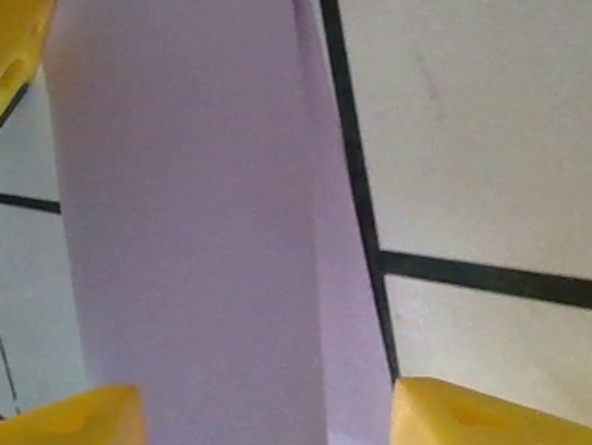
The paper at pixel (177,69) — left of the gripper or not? Yes
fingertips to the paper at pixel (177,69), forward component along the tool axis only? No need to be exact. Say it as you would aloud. Six centimetres
